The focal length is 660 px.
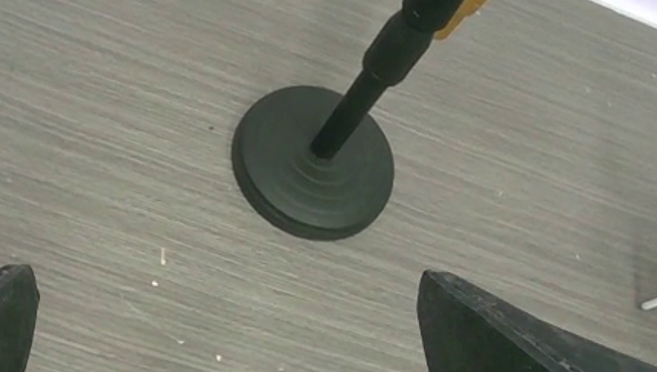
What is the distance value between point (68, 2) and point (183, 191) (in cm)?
15.9

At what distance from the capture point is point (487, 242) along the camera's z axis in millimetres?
472

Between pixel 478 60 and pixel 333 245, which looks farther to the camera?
pixel 478 60

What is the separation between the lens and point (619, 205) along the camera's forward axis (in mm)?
534

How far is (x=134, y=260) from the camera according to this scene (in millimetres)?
373

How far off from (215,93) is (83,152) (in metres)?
0.101

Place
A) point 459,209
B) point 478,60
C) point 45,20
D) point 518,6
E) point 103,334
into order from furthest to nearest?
1. point 518,6
2. point 478,60
3. point 459,209
4. point 45,20
5. point 103,334

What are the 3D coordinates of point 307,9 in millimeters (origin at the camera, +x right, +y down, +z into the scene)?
(-17, -133, 511)

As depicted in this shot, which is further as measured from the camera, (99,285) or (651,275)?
(651,275)

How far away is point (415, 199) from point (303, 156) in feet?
0.294

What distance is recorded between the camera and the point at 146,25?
45.1 cm

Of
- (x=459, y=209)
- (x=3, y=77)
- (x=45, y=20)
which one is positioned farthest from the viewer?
(x=459, y=209)

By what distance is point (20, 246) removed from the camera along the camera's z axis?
35.1 cm

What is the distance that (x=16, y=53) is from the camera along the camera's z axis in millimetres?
403

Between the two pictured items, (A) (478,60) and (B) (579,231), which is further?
(A) (478,60)

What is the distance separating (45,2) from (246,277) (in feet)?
0.757

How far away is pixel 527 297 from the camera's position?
1.522ft

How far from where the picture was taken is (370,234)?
1.447 feet

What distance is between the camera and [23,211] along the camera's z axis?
36.1 centimetres

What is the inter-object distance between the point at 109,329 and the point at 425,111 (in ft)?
0.919

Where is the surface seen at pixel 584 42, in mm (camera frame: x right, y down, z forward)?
(217, -123, 609)

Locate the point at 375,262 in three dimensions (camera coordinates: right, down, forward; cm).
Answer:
(2.8, 4.9, 43.3)

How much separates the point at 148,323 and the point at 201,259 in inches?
2.01
